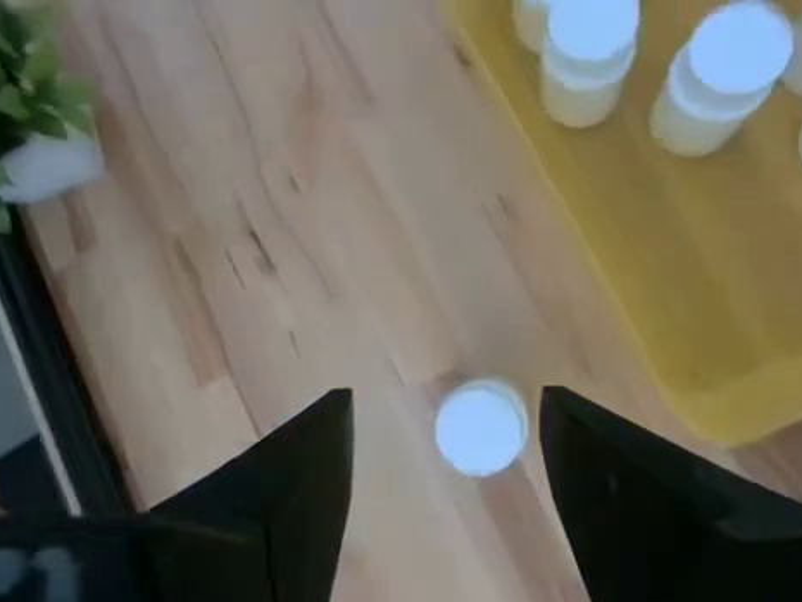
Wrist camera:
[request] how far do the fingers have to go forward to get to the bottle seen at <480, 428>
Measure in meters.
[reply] 0.103 m
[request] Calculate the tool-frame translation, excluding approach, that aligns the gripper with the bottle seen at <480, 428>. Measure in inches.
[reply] 0.8 in to the right / 2.6 in down
